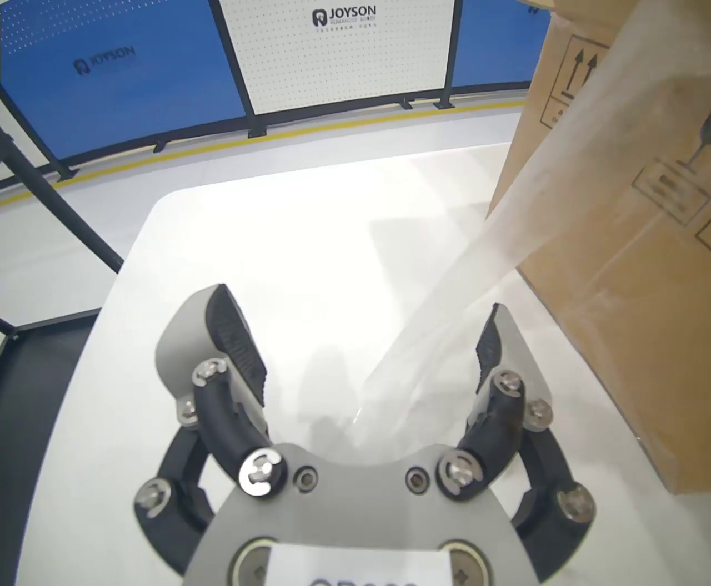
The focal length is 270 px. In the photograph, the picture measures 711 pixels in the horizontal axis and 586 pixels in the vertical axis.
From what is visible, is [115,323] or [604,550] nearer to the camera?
[604,550]

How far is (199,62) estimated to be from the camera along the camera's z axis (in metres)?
1.551

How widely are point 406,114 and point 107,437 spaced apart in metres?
2.464

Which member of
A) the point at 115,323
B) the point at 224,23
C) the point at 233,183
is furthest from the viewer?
the point at 224,23

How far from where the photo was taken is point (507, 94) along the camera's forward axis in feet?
7.326

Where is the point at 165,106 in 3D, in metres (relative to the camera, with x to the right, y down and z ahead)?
(-1.336, -1.262, 1.687)

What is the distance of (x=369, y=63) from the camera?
5.997 feet

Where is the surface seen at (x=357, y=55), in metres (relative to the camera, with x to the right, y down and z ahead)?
(-0.036, -1.661, 1.771)

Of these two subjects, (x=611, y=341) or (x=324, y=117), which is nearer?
(x=611, y=341)

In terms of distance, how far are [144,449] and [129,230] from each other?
1683 millimetres

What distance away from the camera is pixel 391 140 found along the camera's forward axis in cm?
181.1

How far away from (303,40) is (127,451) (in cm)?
228.7

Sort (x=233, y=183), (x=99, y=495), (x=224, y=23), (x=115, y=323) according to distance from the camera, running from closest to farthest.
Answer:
(x=99, y=495), (x=115, y=323), (x=233, y=183), (x=224, y=23)

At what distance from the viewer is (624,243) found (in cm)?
13.1

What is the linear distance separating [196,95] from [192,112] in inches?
4.81

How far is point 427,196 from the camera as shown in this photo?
301 millimetres

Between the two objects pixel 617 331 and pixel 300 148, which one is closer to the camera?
pixel 617 331

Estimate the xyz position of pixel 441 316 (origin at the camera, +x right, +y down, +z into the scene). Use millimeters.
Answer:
(62, 18, 209)

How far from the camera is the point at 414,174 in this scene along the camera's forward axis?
1.076 feet

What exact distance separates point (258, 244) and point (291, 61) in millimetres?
2102

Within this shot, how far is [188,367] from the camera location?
7.2 centimetres

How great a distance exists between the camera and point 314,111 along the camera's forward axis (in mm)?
1971

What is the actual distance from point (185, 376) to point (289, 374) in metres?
0.124
